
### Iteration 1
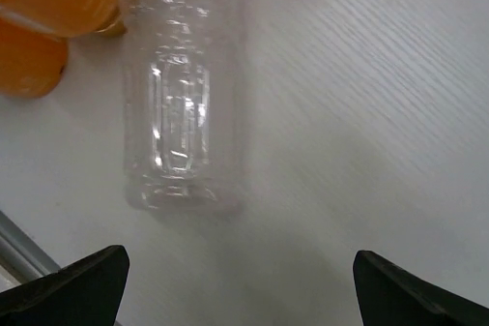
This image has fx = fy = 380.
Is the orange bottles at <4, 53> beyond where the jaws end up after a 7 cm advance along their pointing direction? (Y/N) Y.
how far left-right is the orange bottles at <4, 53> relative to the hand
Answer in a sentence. My estimate is 12.7 cm left.

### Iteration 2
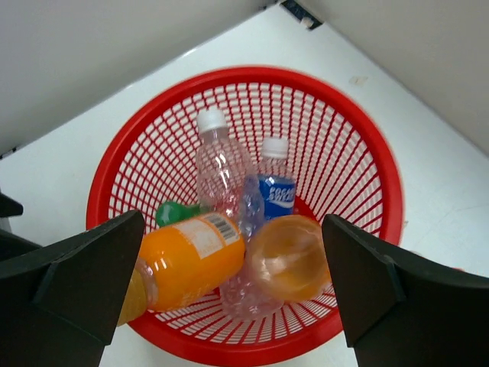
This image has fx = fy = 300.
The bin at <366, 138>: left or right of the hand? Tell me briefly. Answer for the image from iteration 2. right
